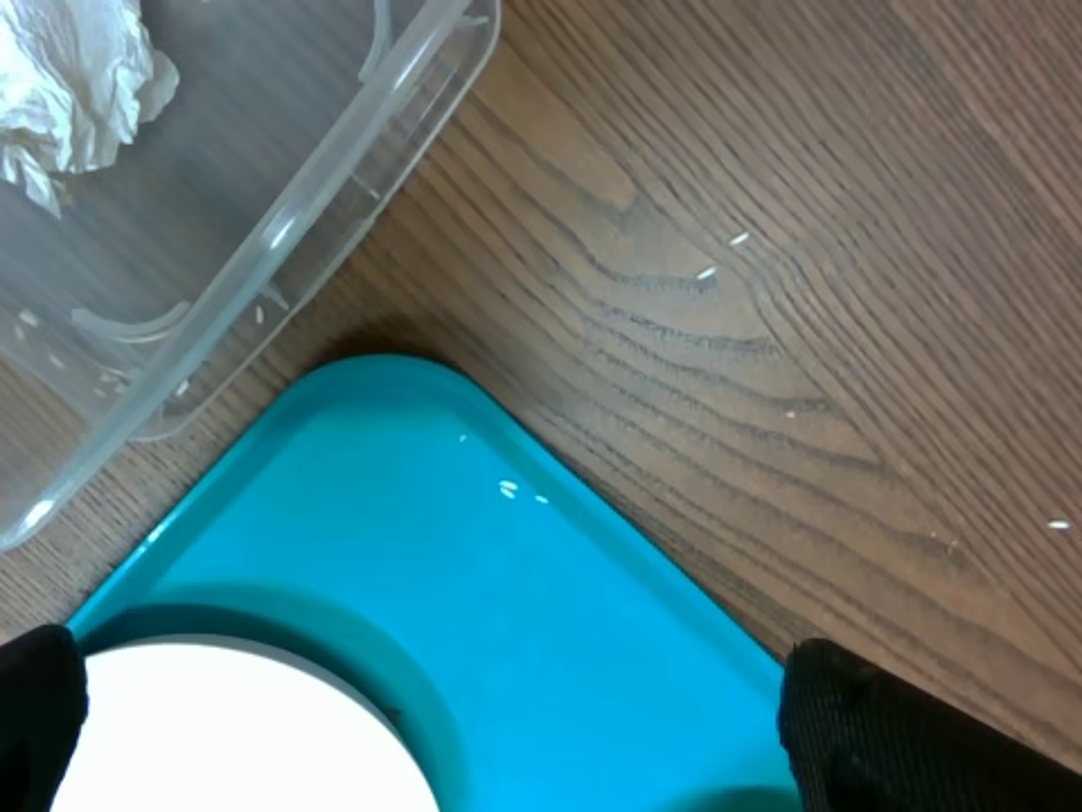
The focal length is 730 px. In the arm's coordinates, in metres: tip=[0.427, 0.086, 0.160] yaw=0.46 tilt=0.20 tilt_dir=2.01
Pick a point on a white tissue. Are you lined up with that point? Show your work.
White tissue: at (43, 77)
Going straight down, the gripper lands at: (433, 388)
Gap right in the image ≈ -0.102 m
Gap up in the image ≈ 0.092 m
Image right, in the arm's axes = (cos(yaw), sin(yaw)) = (cos(0.46), sin(0.46)) = (0.896, 0.444)
Image up, in the arm's axes = (-sin(yaw), cos(yaw)) = (-0.444, 0.896)
Move = gap right × image right + gap up × image up = -0.102 × (0.896, 0.444) + 0.092 × (-0.444, 0.896) = (-0.132, 0.037) m
Goal = tip + move = (0.427, 0.086) + (-0.132, 0.037) = (0.295, 0.123) m
Length of the move = √((-0.132)² + 0.037²) = 0.137 m
Lined up (within 0.02 m)? 0.137 ≥ 0.02, so no
